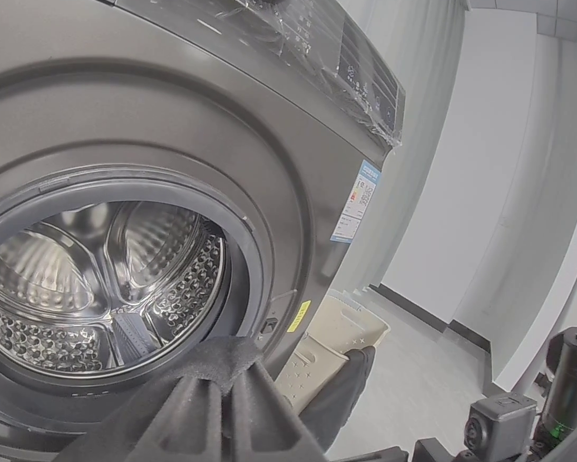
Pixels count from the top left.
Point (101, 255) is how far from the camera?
43.7 cm
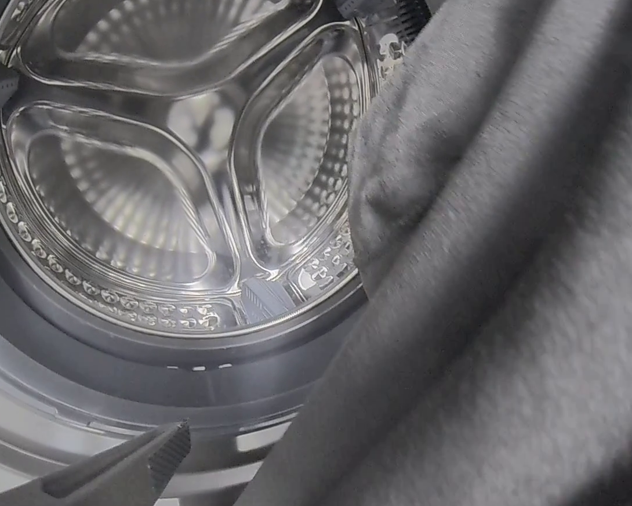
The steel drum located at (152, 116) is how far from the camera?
32.3 cm
